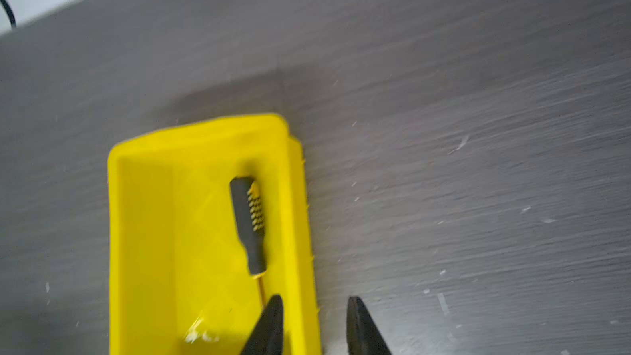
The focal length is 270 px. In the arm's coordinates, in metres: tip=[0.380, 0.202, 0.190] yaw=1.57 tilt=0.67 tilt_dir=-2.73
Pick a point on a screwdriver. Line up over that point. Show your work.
Screwdriver: pixel (245, 190)
Spot straight below the gripper: (371, 233)
Error right in the image: about -0.112 m
Error up in the image: about 0.038 m
Image right, in the arm's axes = (cos(yaw), sin(yaw)) = (cos(1.57), sin(1.57)) = (0.001, 1.000)
Image up, in the arm's axes = (-sin(yaw), cos(yaw)) = (-1.000, 0.001)
Move = error right * image right + error up * image up = -0.112 * (0.001, 1.000) + 0.038 * (-1.000, 0.001) = (-0.038, -0.112) m
Target = tip + move = (0.380, 0.202) + (-0.038, -0.112) = (0.342, 0.090) m
Length of the move = sqrt((-0.038)^2 + (-0.112)^2) = 0.118 m
Lined up before the move (within 0.02 m)? 0.118 >= 0.02, so no
